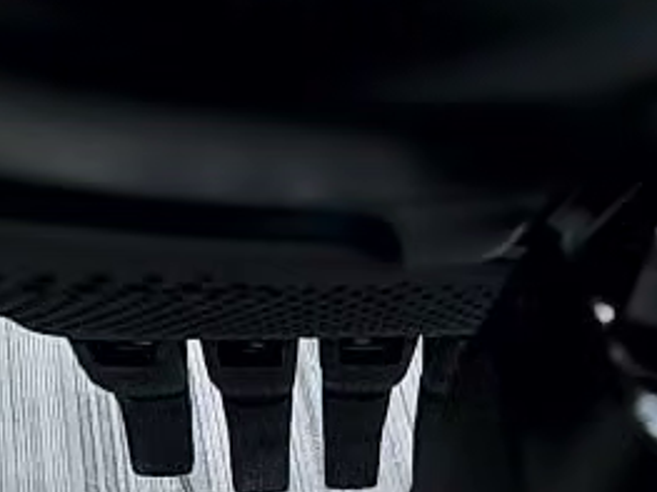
Question: Tell me the distance from the viewpoint to point x=525, y=438.
Answer: 6.2 centimetres

Question: What distance is point x=475, y=103 from the camera at?
Answer: 5.5 centimetres

Question: What distance separates point x=510, y=96 from the camera?
Answer: 5.5 centimetres

Question: From this vantage point, how far off is point x=520, y=470?
Answer: 6.1 centimetres

